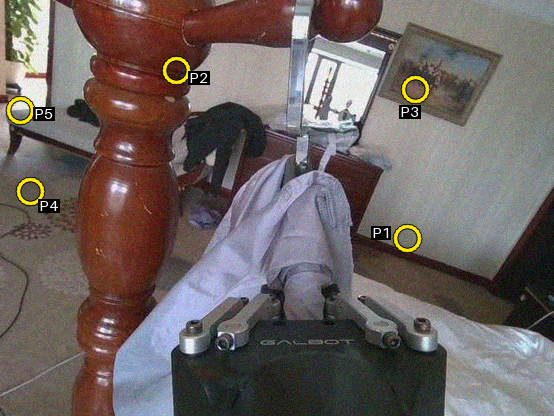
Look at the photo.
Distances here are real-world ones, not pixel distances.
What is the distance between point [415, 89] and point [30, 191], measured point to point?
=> 323 cm
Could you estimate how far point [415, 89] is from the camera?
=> 299 cm
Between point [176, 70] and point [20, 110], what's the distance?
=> 350 cm
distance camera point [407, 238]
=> 348 cm
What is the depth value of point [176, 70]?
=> 23 cm
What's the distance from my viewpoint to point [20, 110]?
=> 289 cm
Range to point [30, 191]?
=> 252 cm
